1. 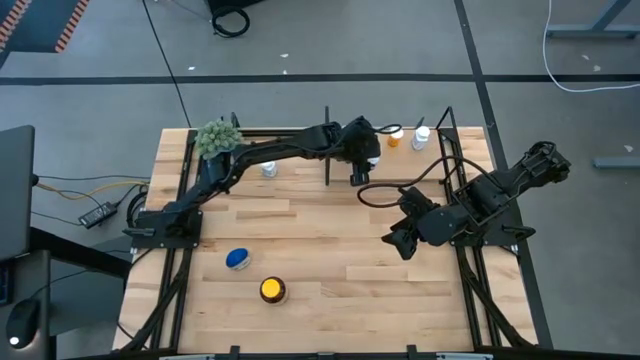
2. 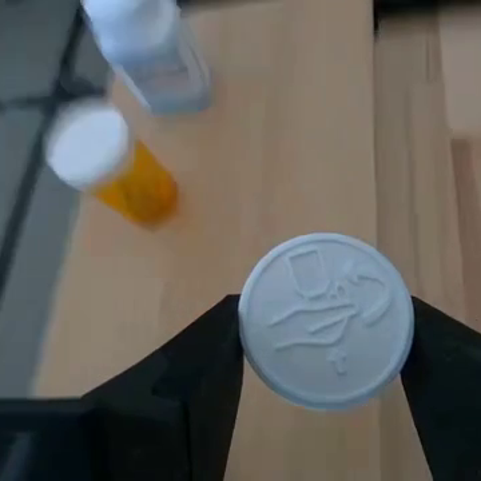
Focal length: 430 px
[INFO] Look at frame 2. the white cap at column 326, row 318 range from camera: 9.2 cm
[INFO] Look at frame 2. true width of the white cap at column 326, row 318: 3.6 cm
